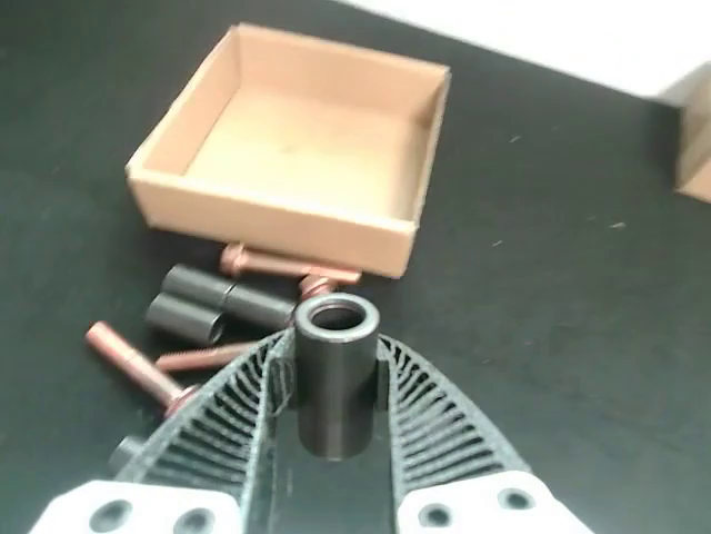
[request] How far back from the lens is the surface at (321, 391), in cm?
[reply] about 12cm
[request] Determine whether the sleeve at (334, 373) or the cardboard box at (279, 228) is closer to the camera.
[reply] the sleeve
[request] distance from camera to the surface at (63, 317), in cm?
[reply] about 26cm
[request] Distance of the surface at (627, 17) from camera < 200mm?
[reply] no
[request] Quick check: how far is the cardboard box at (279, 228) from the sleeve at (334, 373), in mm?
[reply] about 162mm
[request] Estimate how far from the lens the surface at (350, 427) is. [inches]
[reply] about 5in
